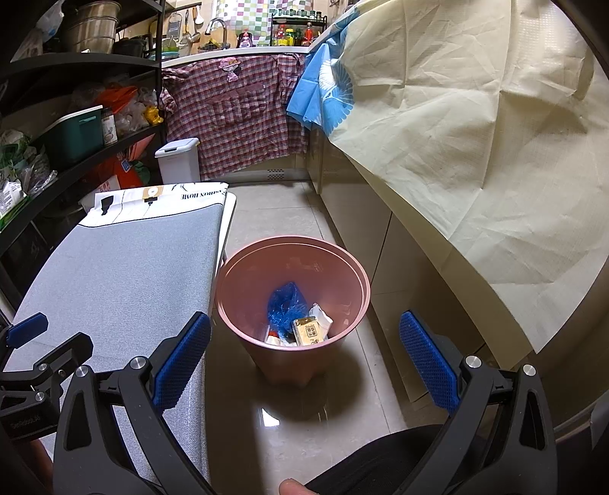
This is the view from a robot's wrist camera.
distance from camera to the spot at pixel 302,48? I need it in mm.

Approx. 881 mm

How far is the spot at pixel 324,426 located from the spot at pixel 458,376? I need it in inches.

Approx. 19.0 in

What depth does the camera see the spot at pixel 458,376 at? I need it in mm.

Approx. 58 mm

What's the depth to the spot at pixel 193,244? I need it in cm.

Approx. 36.4 cm

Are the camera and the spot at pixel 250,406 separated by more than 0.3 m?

Yes

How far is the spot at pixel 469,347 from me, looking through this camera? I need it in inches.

Approx. 8.9 in

